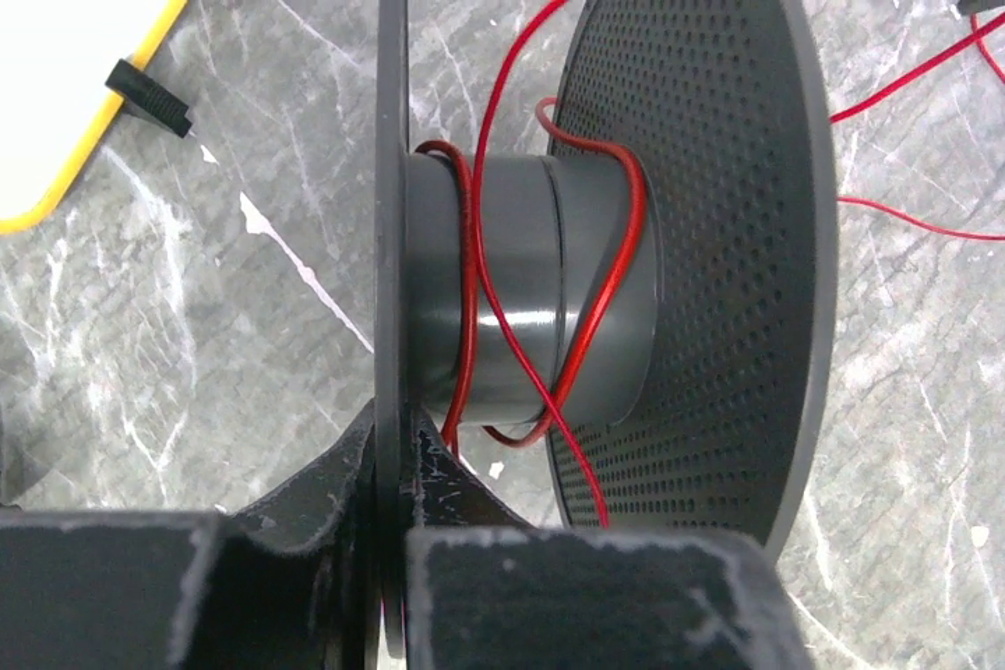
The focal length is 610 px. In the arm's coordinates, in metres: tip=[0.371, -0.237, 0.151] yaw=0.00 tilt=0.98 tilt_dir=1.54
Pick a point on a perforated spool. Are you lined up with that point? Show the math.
Perforated spool: pixel (693, 83)
Going straight down, the gripper lands at: (395, 400)
Gap right in the image: about 0.065 m
Gap up in the image: about 0.074 m
Image right, in the arm's axes = (cos(yaw), sin(yaw)) = (cos(0.00), sin(0.00)) = (1.000, 0.000)
Image up, in the arm's axes = (-sin(yaw), cos(yaw)) = (0.000, 1.000)
Move = gap right * image right + gap up * image up = 0.065 * (1.000, 0.000) + 0.074 * (0.000, 1.000) = (0.065, 0.074) m
Target = tip + move = (0.371, -0.237) + (0.065, 0.074) = (0.436, -0.163) m
Distance to move = sqrt(0.065^2 + 0.074^2) = 0.098 m
Lined up (within 0.02 m)? 0.098 >= 0.02, so no
